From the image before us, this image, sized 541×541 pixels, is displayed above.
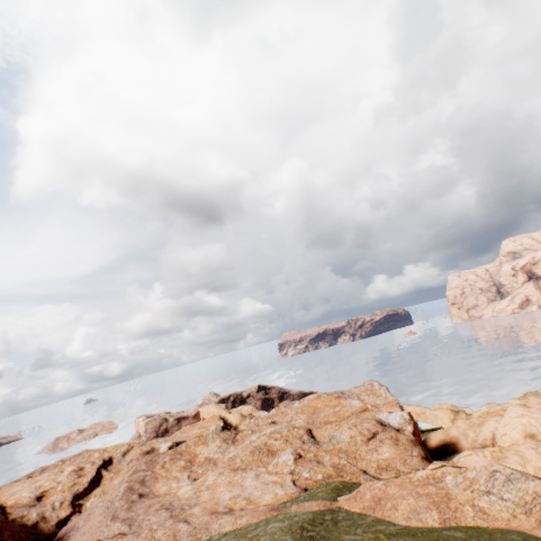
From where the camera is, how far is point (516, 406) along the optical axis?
1322 inches

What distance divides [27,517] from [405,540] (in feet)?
171

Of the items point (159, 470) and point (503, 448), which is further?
point (159, 470)

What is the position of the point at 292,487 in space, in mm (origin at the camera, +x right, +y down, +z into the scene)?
(2200, 21166, 33825)

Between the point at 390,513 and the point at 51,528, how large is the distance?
147 feet

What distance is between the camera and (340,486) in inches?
1252

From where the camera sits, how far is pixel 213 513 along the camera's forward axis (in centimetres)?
3116

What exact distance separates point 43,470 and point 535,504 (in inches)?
3634

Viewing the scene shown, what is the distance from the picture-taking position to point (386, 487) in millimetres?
25274

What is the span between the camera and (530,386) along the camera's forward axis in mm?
74364

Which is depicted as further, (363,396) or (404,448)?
(363,396)

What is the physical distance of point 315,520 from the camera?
24000mm

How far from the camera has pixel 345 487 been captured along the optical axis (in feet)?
103

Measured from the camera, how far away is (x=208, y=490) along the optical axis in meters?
36.7

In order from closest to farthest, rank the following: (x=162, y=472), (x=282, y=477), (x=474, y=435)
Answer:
(x=282, y=477) < (x=474, y=435) < (x=162, y=472)

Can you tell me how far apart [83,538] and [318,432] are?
28734 mm

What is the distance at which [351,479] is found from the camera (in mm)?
33897

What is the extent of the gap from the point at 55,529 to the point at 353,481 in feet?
127

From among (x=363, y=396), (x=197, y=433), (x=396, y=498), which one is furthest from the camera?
(x=363, y=396)

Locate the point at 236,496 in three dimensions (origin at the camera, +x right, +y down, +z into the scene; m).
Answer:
(-3.22, 22.21, 34.18)

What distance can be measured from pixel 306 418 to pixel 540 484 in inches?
1505

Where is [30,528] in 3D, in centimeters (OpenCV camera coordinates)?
(-2867, 3134, 4275)

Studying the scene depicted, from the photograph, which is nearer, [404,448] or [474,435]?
[404,448]
